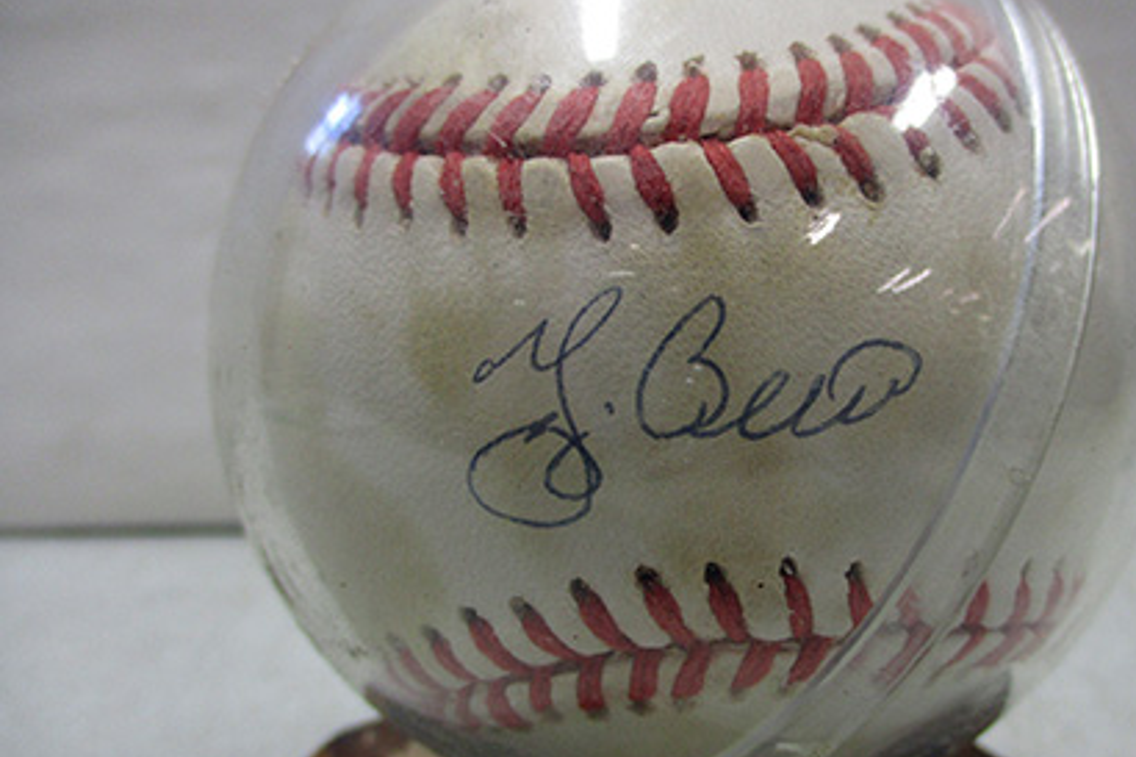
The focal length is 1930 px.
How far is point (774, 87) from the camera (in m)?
0.152
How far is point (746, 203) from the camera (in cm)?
14.8
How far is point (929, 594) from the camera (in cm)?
15.3
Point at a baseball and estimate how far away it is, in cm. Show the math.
Pixel: (674, 367)
Endpoints: (217, 359), (1131, 384)
Span in the image = √((1131 - 217)² + (384 - 359)²) = 914 px
Actual span ≈ 7.3 cm
Depth = focal length × actual span / span in the image = 1930 × 7.3 / 914 = 15.4 cm
